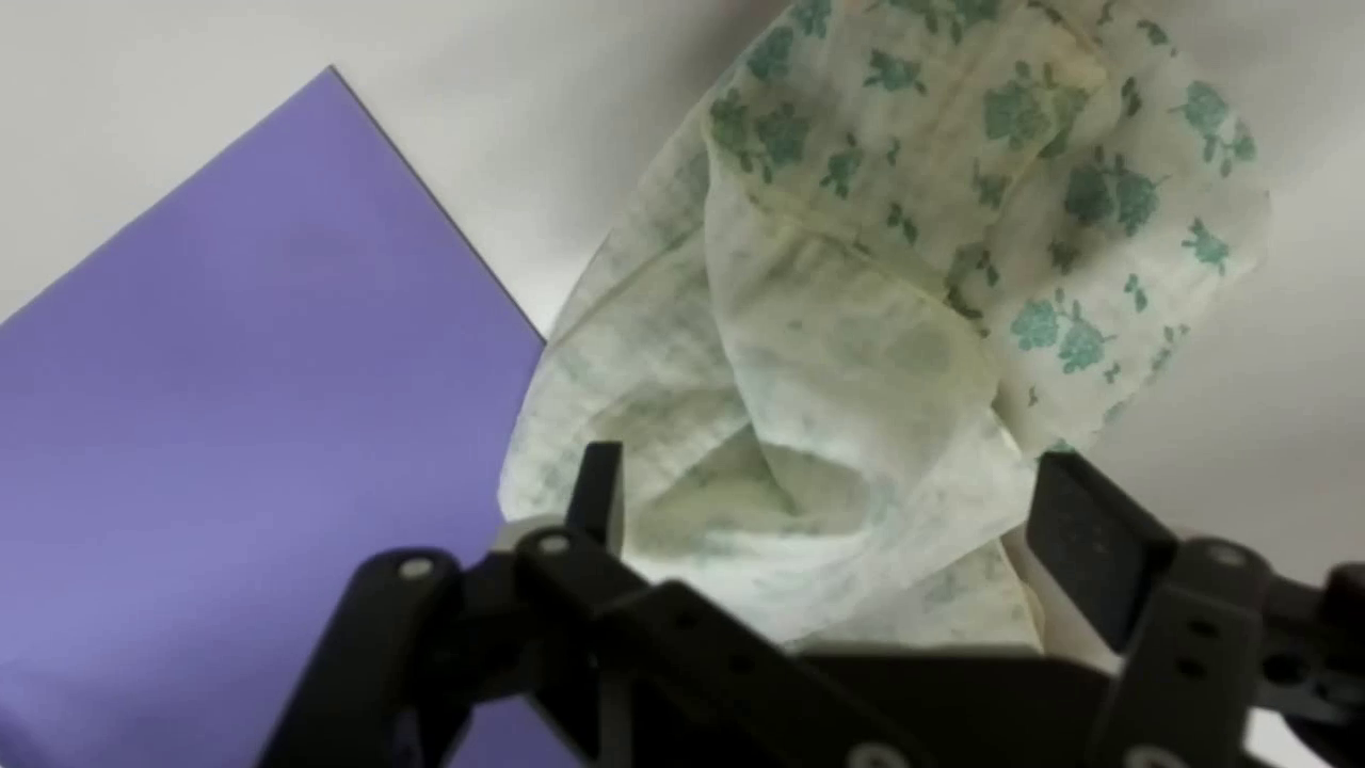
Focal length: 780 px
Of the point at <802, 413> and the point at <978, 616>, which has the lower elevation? The point at <978, 616>.
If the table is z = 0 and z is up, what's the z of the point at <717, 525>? 59 mm.
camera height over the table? 216 mm.
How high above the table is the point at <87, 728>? 0 mm.
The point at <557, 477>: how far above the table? 32 mm.
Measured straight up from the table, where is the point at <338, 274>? 0 mm.
